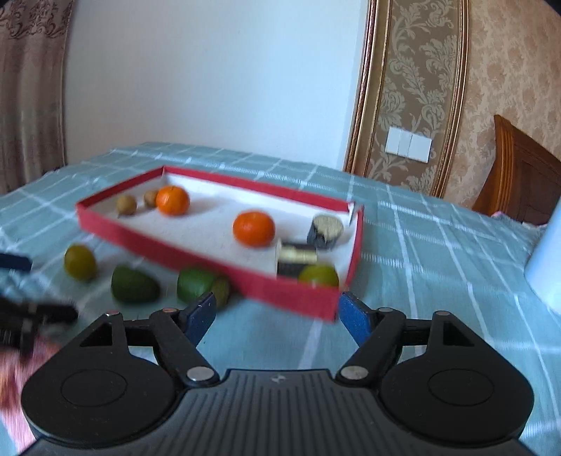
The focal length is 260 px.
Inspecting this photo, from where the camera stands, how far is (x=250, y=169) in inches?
21.58

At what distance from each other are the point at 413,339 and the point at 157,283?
0.186m

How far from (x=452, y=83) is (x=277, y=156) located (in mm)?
723

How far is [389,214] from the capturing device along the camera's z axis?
431 millimetres

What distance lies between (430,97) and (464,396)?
968mm

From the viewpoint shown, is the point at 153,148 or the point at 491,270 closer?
the point at 491,270

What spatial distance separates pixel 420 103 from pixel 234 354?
3.027 feet

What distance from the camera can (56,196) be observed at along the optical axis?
339 mm

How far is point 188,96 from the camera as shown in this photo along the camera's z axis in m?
0.823

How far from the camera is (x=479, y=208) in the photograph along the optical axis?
0.875 metres

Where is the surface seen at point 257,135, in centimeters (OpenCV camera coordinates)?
(-7.4, -34.8, 88.7)

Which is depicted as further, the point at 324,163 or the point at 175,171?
the point at 324,163

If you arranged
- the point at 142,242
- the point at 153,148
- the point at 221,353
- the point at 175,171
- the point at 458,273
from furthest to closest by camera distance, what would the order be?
1. the point at 153,148
2. the point at 175,171
3. the point at 458,273
4. the point at 142,242
5. the point at 221,353

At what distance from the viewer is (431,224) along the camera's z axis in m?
0.422

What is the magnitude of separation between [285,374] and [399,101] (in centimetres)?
91.0

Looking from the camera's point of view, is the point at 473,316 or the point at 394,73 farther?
the point at 394,73

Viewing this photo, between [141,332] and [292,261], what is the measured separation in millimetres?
160

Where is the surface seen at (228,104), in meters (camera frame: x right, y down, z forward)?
(-0.176, -0.456, 0.836)

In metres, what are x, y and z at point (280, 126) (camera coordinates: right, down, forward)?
(0.008, -0.377, 0.869)

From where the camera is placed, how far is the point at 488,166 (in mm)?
841

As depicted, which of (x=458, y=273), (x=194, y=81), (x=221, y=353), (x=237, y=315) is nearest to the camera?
(x=221, y=353)

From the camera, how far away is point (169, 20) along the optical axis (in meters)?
0.672

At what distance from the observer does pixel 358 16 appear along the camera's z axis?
656 millimetres
